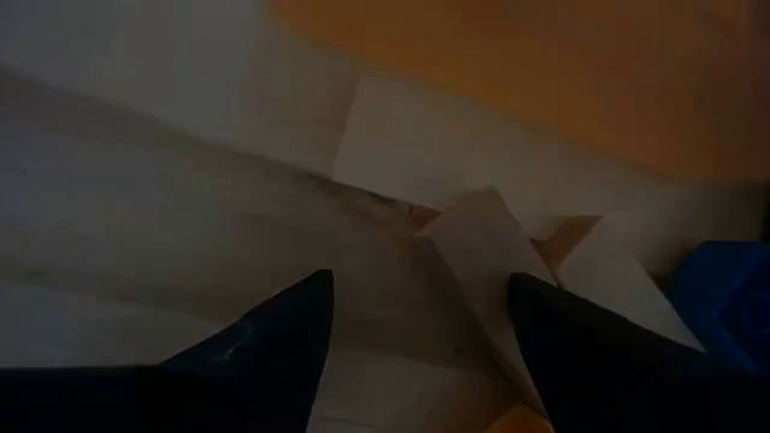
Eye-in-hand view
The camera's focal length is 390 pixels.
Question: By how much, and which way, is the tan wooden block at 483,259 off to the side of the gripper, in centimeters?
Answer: 1.6 cm right or so.

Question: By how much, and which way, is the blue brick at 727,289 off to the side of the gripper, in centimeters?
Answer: 9.5 cm right or so.

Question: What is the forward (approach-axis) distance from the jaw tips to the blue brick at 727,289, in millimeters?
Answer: Around 10 mm to go.

